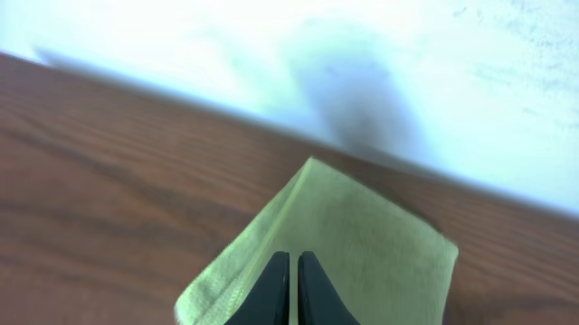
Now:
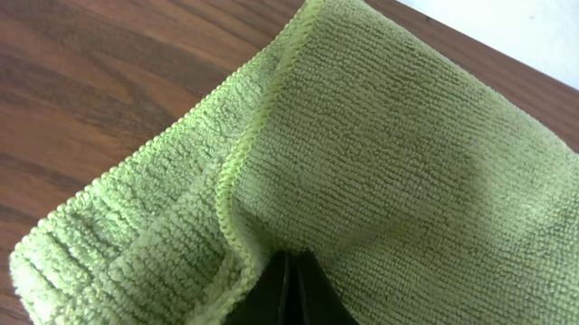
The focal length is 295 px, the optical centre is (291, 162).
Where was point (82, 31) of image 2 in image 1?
[185, 205]
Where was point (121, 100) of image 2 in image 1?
[207, 240]
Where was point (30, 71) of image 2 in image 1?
[164, 231]
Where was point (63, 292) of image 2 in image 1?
out of view
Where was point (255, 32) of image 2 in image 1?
[270, 190]
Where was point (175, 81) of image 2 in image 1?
[232, 225]
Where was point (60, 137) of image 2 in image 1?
[180, 263]
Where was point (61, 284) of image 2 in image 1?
out of view
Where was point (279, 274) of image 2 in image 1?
on the gripper
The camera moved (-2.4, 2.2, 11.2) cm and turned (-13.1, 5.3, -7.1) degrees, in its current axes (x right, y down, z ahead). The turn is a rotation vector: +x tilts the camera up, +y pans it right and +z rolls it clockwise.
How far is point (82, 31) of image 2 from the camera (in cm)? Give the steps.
In image 1: (185, 205)
Lens distortion: small
With the camera's turn undone = (185, 205) rotated by (13.1, -5.3, 7.1) degrees = (153, 122)
Disparity in y = 122 - 31 = 91 px
Pixels from centre = 122 - 162 = -40 px
Depth = (focal length · move down - pixels from centre · move ahead) / disparity = (295 · 2.2 - (-40) · 11.2) / 91 = (649 - (-448)) / 91 = 1097 / 91 = 12.1 cm
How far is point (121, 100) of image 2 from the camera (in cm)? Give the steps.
In image 1: (207, 240)
Lens distortion: small
With the camera's turn undone = (207, 240) rotated by (13.1, -5.3, 7.1) degrees = (175, 160)
Disparity in y = 160 - 100 = 60 px
Pixels from centre = 160 - 162 = -2 px
Depth = (focal length · move down - pixels from centre · move ahead) / disparity = (295 · 2.2 - (-2) · 11.2) / 60 = (649 - (-22.4)) / 60 = 671.4 / 60 = 11.2 cm
